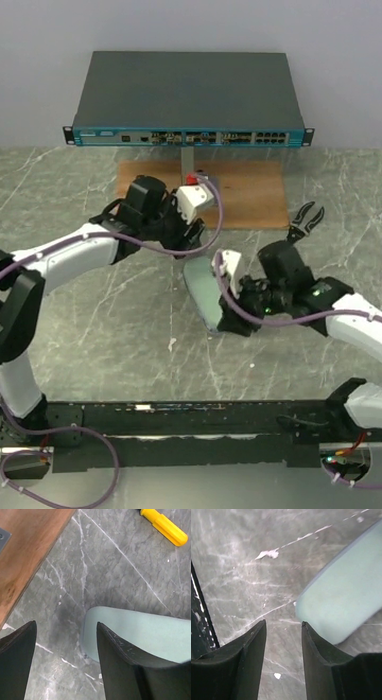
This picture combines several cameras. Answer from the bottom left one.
The forward offset of the pale grey-green oval case located at (x=159, y=636) from the gripper's fingertips along the gripper's axis is 16 mm.
Measured at the fingertips, my distance to the yellow handle located at (x=163, y=527) is 224 mm.
The lateral offset of the pale grey-green oval case located at (x=159, y=636) from the gripper fingertips is 105 mm to the right.
